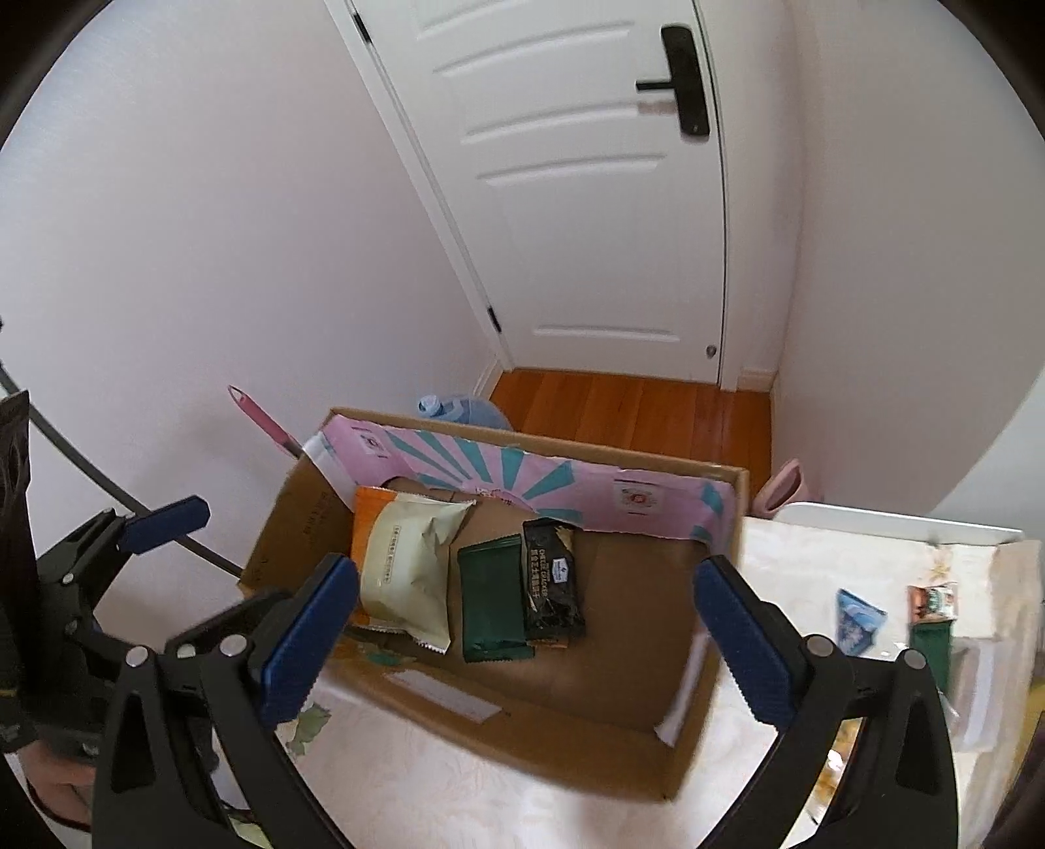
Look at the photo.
If a cursor moved straight across the picture from left to right, would it pass the blue packet at [850, 608] before the black snack packet at [553, 614]?
A) yes
B) no

B)

If the blue bottle at [455, 408] is ranked as more distant from the camera than the dark green packet at [491, 582], is that ranking correct or wrong?
A) correct
B) wrong

A)

By the rule that equal-sized things look smaller with distance, which of two equal-sized objects at these positions would seem largest, the blue bottle at [455, 408] or the blue packet at [850, 608]?
A) the blue packet
B) the blue bottle

A)

After swapping the dark green packet at [491, 582] with the blue packet at [850, 608], is the blue packet at [850, 608] on the left or right side of the dark green packet at [491, 582], as seen by the camera?
A) right
B) left

B)

